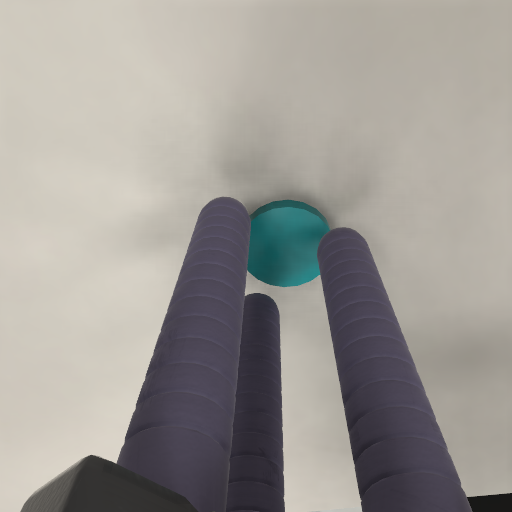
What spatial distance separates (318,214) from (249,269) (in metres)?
0.034

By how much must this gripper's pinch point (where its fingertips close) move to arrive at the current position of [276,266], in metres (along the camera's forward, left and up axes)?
(0.007, -0.001, -0.005)

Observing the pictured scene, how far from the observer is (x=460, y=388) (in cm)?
19.9

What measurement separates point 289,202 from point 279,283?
3.4 cm

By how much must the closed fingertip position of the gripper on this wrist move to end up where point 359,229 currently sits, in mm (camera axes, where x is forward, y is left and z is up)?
(9, -33, 9)

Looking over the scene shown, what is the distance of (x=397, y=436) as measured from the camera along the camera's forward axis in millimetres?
67

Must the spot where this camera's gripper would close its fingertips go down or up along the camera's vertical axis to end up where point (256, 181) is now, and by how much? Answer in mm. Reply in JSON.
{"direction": "up", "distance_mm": 26}

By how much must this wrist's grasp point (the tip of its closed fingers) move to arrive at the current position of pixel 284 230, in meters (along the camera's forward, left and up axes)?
(0.000, -0.004, 0.008)

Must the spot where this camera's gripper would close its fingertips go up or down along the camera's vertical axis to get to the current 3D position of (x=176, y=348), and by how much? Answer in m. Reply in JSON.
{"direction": "down", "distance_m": 0.018}

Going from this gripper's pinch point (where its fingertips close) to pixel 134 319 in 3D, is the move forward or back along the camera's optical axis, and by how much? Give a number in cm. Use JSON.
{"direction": "forward", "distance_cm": 3.8}

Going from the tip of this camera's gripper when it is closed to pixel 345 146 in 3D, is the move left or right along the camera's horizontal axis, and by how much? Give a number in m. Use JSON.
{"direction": "right", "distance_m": 0.024}

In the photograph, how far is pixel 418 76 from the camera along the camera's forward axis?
120mm

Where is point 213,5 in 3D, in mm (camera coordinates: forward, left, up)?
(111, 12, 71)

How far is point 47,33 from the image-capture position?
116mm

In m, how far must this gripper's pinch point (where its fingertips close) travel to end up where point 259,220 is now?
0.013

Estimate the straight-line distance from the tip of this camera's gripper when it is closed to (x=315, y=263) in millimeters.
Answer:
18

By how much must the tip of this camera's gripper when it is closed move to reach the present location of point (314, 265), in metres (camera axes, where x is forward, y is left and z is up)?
(0.009, -0.016, -0.005)

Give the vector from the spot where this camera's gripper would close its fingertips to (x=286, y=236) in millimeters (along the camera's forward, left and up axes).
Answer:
(1, -4, 6)

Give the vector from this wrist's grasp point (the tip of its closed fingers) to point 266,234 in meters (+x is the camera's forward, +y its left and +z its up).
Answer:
(0.001, 0.003, 0.007)

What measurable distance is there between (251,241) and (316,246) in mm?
24
